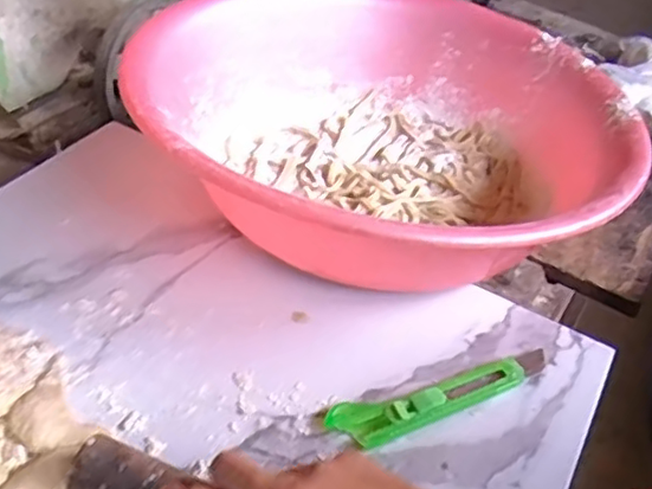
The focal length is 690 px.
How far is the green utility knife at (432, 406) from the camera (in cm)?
46.8
